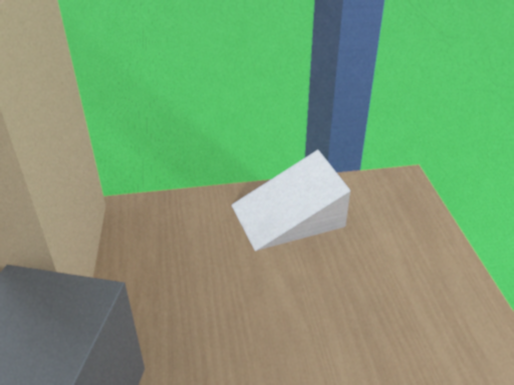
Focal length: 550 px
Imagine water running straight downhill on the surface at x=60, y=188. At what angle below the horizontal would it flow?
90°.
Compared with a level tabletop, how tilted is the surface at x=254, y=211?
26°.
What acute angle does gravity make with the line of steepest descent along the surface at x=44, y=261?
0°.
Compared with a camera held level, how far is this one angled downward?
39°.
